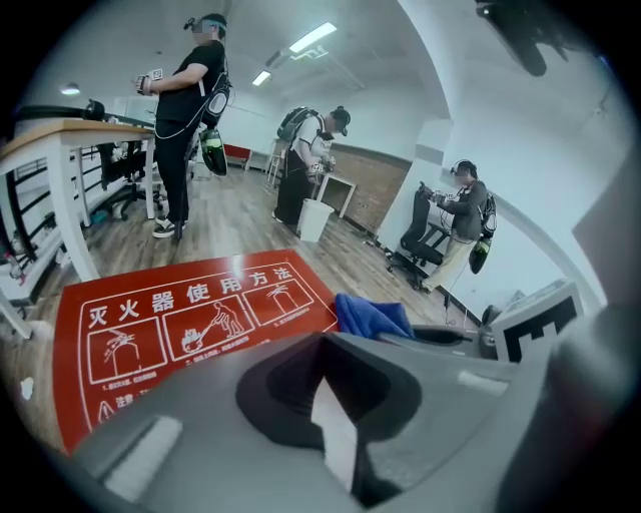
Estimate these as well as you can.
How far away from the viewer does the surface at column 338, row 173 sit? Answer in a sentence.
From the lens, the surface at column 338, row 173 is about 2.95 meters away.

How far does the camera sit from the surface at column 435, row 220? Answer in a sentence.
The surface at column 435, row 220 sits 1.77 meters from the camera.

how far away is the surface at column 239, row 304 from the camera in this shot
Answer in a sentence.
The camera is separated from the surface at column 239, row 304 by 0.15 meters.

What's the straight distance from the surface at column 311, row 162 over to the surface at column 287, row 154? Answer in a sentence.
The real-world distance between the surface at column 311, row 162 and the surface at column 287, row 154 is approximately 0.29 meters.

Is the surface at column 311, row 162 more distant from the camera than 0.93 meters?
Yes.

